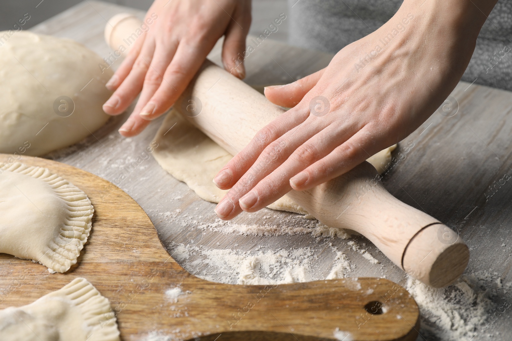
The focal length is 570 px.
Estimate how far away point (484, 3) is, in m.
0.423
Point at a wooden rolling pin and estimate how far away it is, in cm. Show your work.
Pixel: (327, 197)
Opposite edges: (107, 24), (458, 274)
Size in the image = sqrt((458 - 107)^2 + (274 - 24)^2) = 431 px
Real size ≈ 31.0 cm
Distance = focal length * real size / size in the image = 570 * 31.0 / 431 = 41.0 cm
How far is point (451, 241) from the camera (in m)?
0.364
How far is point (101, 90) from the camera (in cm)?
57.3
